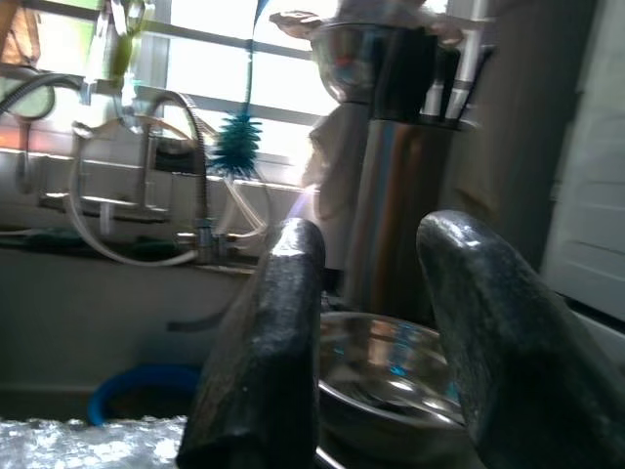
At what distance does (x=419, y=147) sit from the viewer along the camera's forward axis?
429 millimetres

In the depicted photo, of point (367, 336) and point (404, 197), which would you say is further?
point (404, 197)

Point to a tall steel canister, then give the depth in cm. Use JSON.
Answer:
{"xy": [400, 205], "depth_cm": 43.7}

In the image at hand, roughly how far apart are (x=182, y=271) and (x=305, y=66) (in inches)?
15.59

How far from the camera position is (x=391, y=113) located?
461mm

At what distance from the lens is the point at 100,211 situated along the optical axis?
1.899 ft

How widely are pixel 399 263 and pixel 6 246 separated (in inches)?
22.17

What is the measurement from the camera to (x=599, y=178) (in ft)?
1.64

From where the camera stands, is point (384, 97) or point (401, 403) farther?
point (384, 97)

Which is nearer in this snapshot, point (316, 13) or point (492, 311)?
point (492, 311)

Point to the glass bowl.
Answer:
(386, 375)

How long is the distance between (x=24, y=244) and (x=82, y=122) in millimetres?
200

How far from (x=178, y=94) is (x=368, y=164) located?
0.28m

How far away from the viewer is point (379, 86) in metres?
0.46

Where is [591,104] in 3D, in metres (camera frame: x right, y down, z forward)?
(0.385, -0.172, 0.524)

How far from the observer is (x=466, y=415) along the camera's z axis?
0.07 m

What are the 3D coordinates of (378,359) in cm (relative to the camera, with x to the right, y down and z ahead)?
(5.3, 10.2, 30.5)

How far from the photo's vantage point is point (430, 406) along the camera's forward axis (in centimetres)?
27.0

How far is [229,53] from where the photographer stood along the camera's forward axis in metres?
0.66
